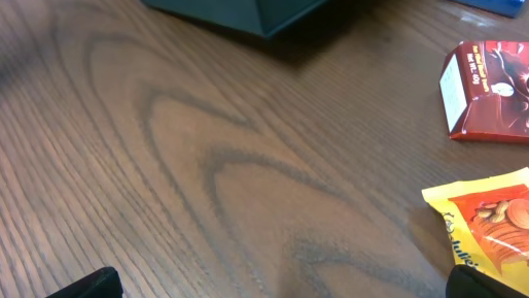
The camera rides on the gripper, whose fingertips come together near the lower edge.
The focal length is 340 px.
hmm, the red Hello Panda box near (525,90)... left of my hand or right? Pretty sure it's right.
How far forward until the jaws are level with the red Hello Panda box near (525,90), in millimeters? Roughly 144 millimeters.
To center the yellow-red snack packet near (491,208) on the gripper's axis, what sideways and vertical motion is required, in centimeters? Move 11.9 centimeters right and 2.5 centimeters down.
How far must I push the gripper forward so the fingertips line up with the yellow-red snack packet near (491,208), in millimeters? Around 89 millimeters forward.
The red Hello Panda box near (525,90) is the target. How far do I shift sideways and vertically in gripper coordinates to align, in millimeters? You'd move 157 millimeters right and 30 millimeters up.
